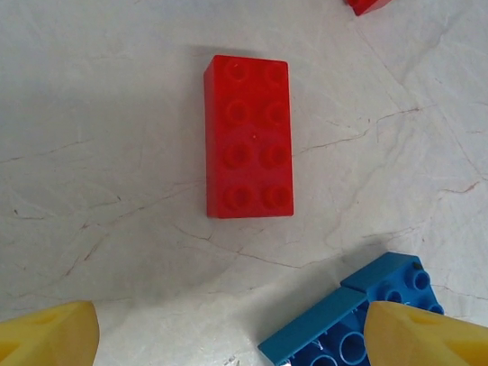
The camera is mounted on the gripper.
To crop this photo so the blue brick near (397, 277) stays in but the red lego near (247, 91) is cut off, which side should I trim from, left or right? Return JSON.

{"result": "left"}

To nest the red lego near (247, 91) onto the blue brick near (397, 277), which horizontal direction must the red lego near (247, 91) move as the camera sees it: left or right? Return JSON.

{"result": "right"}

